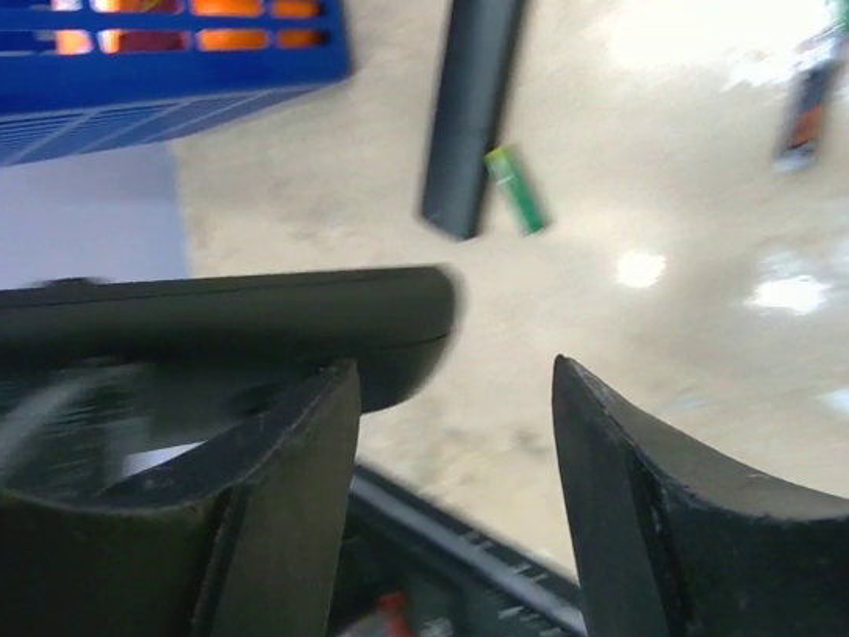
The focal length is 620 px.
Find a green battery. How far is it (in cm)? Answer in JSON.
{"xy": [502, 161], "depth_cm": 28.3}
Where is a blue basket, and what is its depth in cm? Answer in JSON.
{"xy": [24, 104], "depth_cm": 22.3}
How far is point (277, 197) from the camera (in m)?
0.442
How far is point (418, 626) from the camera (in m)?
0.433
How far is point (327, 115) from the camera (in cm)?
37.9
